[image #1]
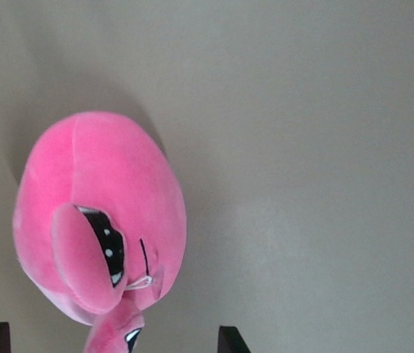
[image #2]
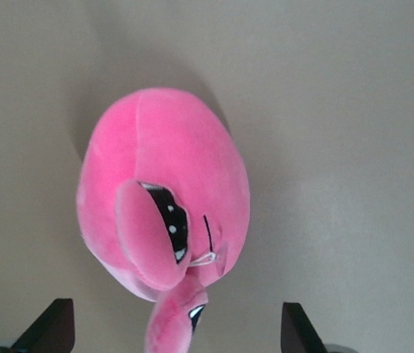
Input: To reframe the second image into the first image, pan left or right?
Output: right
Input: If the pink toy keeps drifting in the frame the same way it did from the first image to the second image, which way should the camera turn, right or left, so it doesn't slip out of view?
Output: right
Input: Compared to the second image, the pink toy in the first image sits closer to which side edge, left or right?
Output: left
